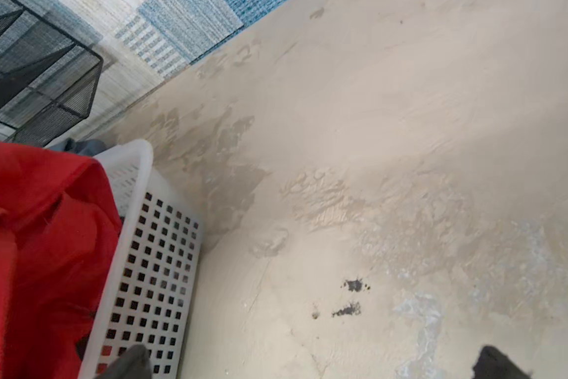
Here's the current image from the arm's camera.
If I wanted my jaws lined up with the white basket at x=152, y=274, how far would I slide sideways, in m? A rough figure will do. Left 0.14 m.
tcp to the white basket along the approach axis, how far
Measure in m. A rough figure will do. 0.16 m.
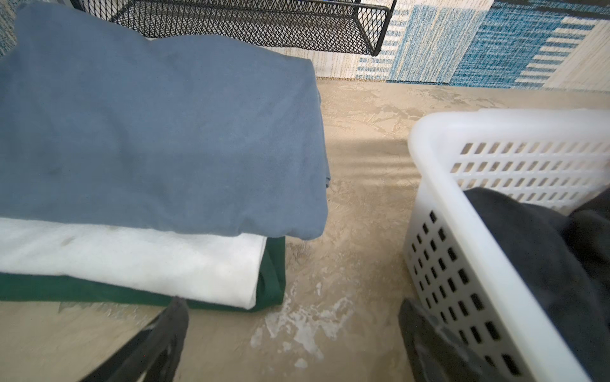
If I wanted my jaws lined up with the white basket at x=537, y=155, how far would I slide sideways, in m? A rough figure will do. Right 0.18 m.
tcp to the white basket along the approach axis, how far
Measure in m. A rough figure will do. 0.08 m.
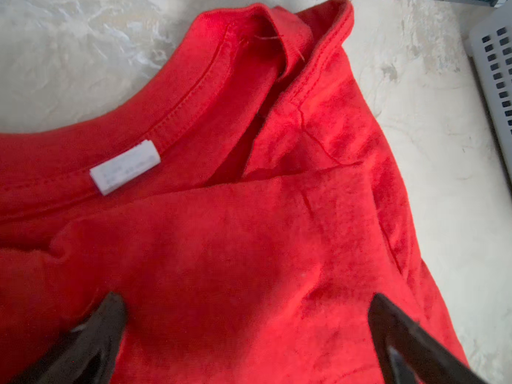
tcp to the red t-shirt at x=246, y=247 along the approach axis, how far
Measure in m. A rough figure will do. 0.02 m.
